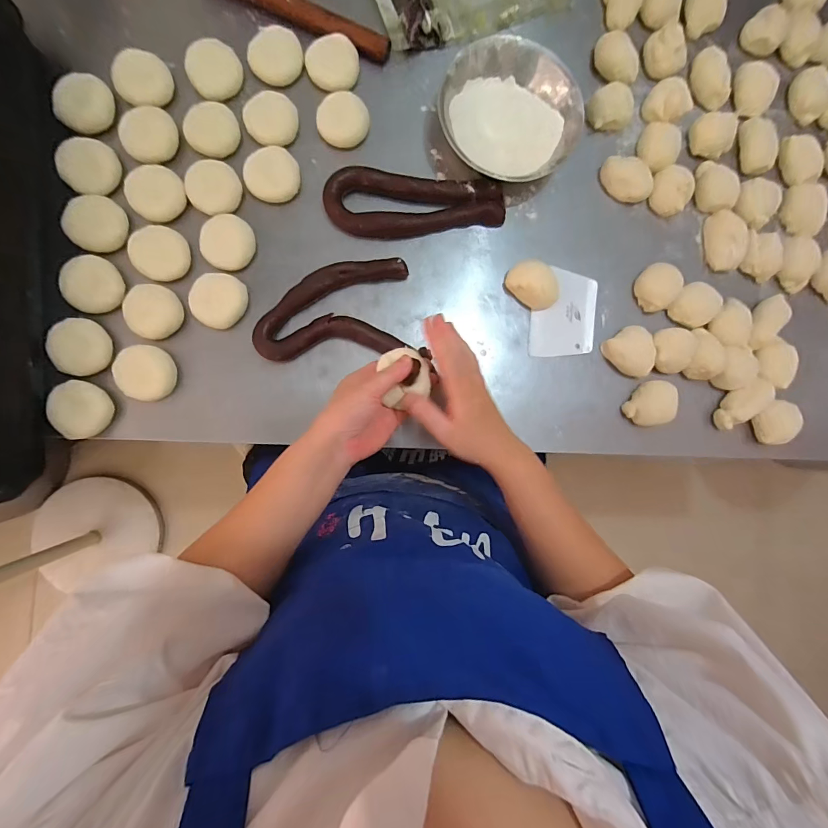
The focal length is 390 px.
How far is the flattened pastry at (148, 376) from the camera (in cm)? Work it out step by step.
Edges: (111, 373), (178, 373)
Physical size ≈ 8.2 cm
Size in pixels = 178 - 111 = 67 px
Depth = focal length * physical size / size in pixels = 390 * 8.2 / 67 = 47.7 cm
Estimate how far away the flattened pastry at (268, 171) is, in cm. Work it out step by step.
Edges: (242, 175), (301, 175)
Physical size ≈ 7.6 cm
Size in pixels = 301 - 242 = 59 px
Depth = focal length * physical size / size in pixels = 390 * 7.6 / 59 = 50.2 cm
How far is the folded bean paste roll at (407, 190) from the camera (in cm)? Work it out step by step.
Edges: (322, 196), (505, 217)
Physical size ≈ 24.9 cm
Size in pixels = sqrt((505 - 322)^2 + (217 - 196)^2) = 184 px
Depth = focal length * physical size / size in pixels = 390 * 24.9 / 184 = 52.8 cm
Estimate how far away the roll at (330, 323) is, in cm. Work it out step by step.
Edges: (257, 352), (399, 339)
Physical size ≈ 18.8 cm
Size in pixels = sqrt((399 - 257)^2 + (352 - 339)^2) = 143 px
Depth = focal length * physical size / size in pixels = 390 * 18.8 / 143 = 51.3 cm
